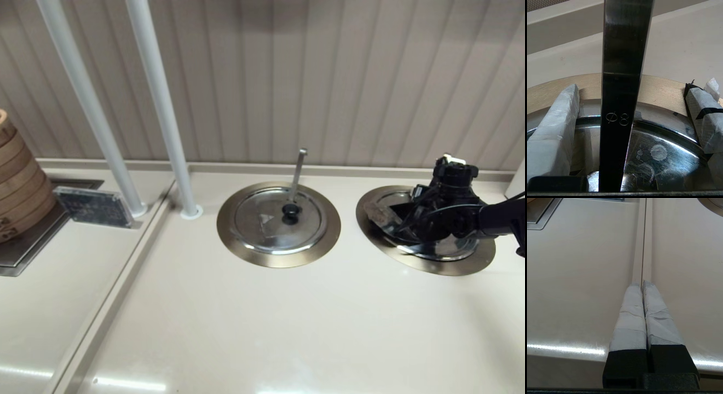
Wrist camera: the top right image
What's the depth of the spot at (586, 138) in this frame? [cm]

10.4 cm

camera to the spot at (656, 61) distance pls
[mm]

140 mm

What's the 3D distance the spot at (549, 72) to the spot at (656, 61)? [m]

0.089 m

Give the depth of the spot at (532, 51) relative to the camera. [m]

0.153 m

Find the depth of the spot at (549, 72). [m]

0.145 m

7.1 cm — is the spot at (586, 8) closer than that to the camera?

No

